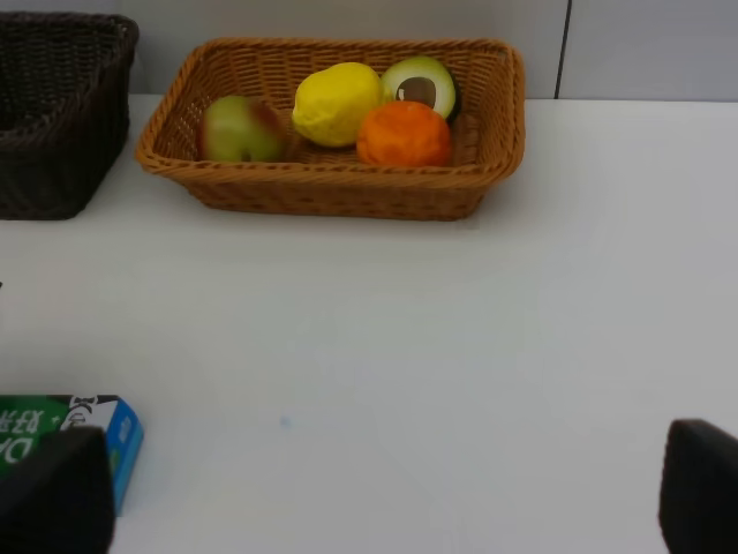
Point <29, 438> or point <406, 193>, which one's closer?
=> point <29, 438>
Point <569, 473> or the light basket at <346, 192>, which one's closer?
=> point <569, 473>
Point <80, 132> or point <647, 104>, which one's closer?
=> point <80, 132>
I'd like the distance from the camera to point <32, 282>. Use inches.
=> 21.1
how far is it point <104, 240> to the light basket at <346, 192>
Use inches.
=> 8.0
